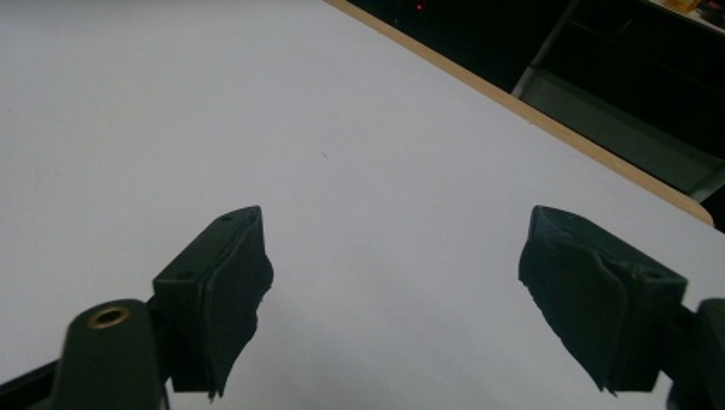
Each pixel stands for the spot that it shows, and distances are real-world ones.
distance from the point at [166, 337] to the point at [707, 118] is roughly 174.1 cm
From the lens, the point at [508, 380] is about 16.6 cm away.
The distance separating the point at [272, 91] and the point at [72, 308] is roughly 19.2 cm.
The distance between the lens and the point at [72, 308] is 13.6 cm.
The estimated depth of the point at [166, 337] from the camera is 6.3 cm.
